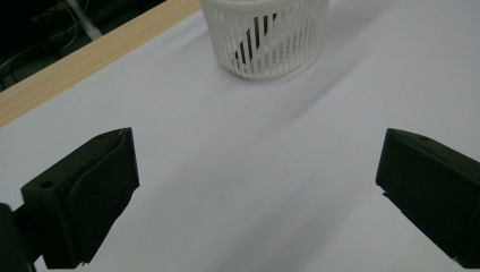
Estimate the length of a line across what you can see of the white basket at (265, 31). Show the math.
Real size: about 11.6 cm
Opposite edges: (211, 39), (322, 39)
Apparent size = 322 - 211 = 111 px
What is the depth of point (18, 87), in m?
0.33
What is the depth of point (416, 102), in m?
0.23
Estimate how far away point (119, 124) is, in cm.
24.9
